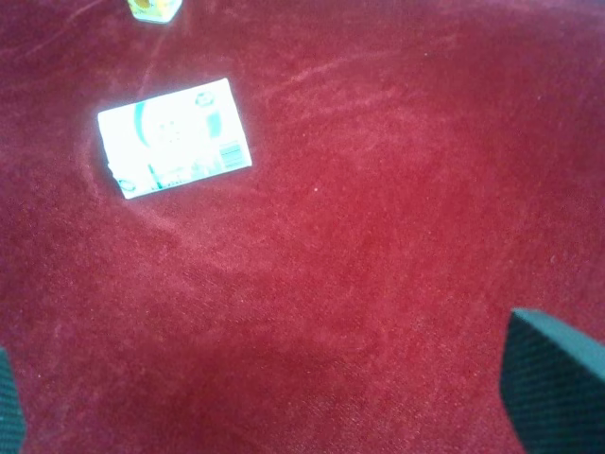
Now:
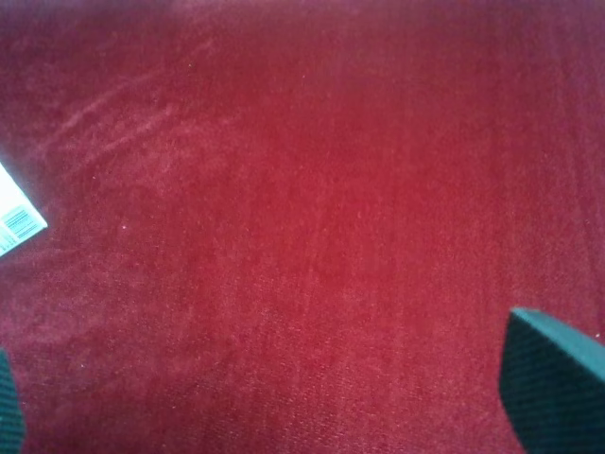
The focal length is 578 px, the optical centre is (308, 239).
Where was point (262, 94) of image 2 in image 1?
[489, 103]
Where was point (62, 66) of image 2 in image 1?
[308, 22]
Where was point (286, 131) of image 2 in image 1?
[502, 148]
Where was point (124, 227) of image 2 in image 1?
[315, 189]
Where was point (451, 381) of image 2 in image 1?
out of view
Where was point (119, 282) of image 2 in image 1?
[296, 238]
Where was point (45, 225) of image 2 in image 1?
[250, 164]
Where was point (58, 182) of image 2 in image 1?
[271, 128]
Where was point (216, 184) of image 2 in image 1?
[413, 178]
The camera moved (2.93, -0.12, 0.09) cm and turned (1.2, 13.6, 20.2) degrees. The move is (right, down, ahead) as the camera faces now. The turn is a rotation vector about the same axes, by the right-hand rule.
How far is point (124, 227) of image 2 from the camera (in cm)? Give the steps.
In image 1: (315, 189)
Lens distortion: small
With the camera's turn undone = (315, 189) rotated by (-1.2, -13.6, -20.2) degrees = (162, 225)
Parallax in x = 162 - 124 = 38 px
Pixels from centre = 162 - 308 = -146 px
Depth = (focal length * move right - pixels from centre * move ahead) / parallax = (578 * 2.93 - (-146) * 0.09) / 38 = (1693.54 - (-13.14)) / 38 = 1706.68 / 38 = 44.9 cm
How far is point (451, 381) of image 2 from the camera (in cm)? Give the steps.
In image 1: out of view, so can't triangulate
Estimated depth ~ 36.2 cm
